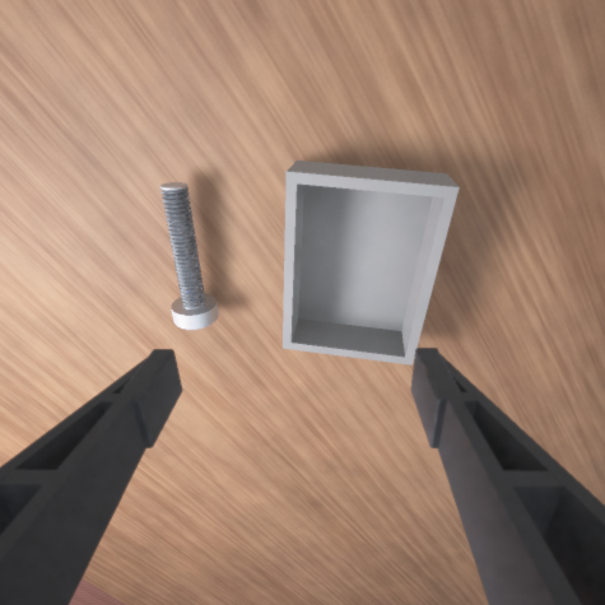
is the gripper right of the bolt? yes
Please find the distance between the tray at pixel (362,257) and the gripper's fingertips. 13.0 centimetres away.
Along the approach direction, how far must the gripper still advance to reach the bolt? Around 11.9 centimetres forward.
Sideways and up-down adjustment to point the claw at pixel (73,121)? Just 13.8 centimetres left and 7.5 centimetres up.
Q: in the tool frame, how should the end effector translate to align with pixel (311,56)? About 0.3 centimetres right and 10.4 centimetres up.
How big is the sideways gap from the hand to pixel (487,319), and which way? About 12.1 centimetres right.
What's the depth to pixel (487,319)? Looks like 24.8 centimetres.
